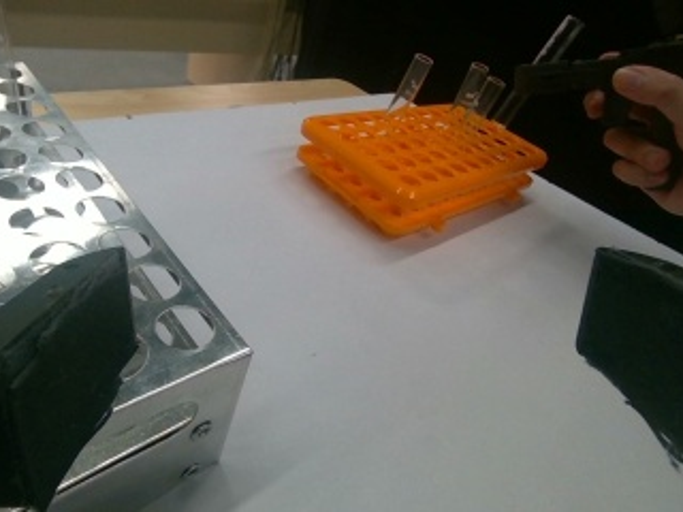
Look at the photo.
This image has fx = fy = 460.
Of point 553,474 and point 590,163, which is a longer way from the camera?

point 590,163

How far does the camera sit from point 624,97, in cm?

36.4

Has point 634,470 got more than 50 cm of space between it and the camera? Yes or no?

no

Which is closest to the camera between point 35,26 and point 660,178?

point 660,178

